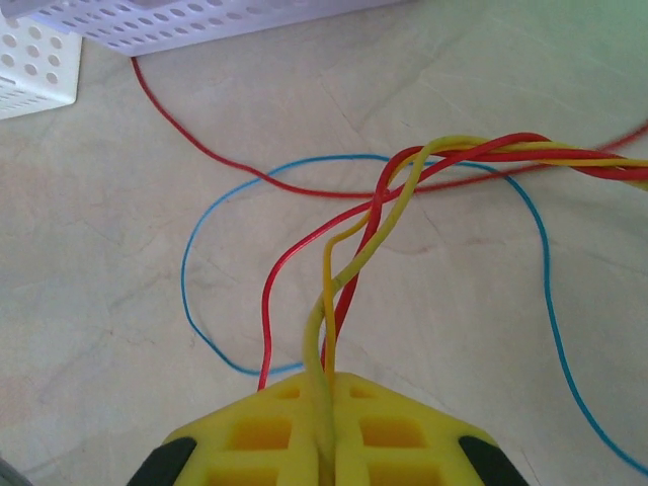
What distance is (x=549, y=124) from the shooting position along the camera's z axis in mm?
159

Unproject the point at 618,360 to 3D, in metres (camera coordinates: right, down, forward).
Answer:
(0.108, 0.042, 0.142)

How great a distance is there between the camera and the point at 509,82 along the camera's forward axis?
0.167 m

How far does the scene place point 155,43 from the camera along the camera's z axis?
26.9 centimetres

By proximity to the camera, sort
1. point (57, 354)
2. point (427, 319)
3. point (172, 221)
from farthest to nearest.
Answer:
point (57, 354)
point (172, 221)
point (427, 319)

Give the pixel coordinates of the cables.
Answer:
(446, 163)

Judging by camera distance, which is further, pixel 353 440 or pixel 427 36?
pixel 427 36

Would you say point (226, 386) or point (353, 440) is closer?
point (353, 440)

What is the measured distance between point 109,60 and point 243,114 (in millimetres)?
167

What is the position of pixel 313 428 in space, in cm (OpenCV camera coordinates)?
(-0.1, 3.1, 6.7)

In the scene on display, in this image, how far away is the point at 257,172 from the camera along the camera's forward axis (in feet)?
0.745

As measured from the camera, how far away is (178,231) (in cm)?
26.8

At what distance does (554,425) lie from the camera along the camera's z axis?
0.495ft

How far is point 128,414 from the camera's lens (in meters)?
0.283

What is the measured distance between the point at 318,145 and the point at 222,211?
76mm

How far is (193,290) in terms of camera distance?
0.842 feet

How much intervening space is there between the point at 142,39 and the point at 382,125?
18.3 centimetres

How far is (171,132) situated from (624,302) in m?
0.273
